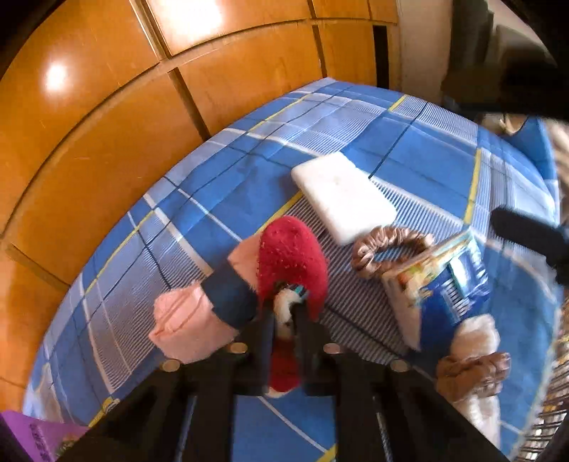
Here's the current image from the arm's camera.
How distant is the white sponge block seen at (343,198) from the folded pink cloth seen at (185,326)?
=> 0.149 m.
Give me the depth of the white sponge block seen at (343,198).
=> 0.168 m.
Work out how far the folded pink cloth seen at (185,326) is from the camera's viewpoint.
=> 0.122 m.
